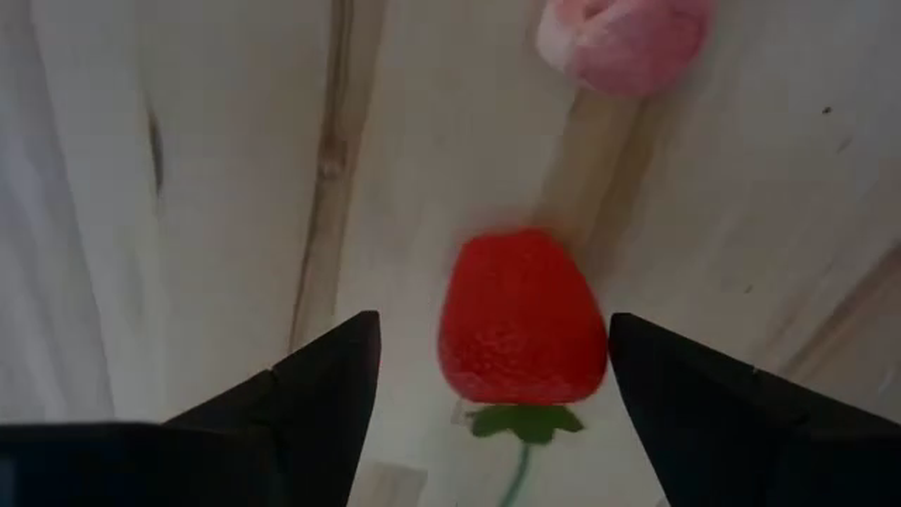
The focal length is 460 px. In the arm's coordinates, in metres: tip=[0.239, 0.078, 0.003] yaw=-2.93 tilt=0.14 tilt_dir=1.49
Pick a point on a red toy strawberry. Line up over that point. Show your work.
Red toy strawberry: pixel (521, 317)
Going straight down, the gripper lands at: (495, 337)
Error right in the image ≈ 0.005 m
Error up in the image ≈ 0.011 m
Image right, in the arm's axes = (cos(yaw), sin(yaw)) = (cos(-2.93), sin(-2.93)) = (-0.978, -0.210)
Image up, in the arm's axes = (-sin(yaw), cos(yaw)) = (0.210, -0.978)
Move = error right × image right + error up × image up = 0.005 × (-0.978, -0.210) + 0.011 × (0.210, -0.978) = (-0.003, -0.012) m
Target = tip + move = (0.239, 0.078) + (-0.003, -0.012) = (0.236, 0.066) m
Distance to move = √((-0.003)² + (-0.012)²) = 0.012 m
Already lined up (within 0.02 m)? 0.012 < 0.02, so yes
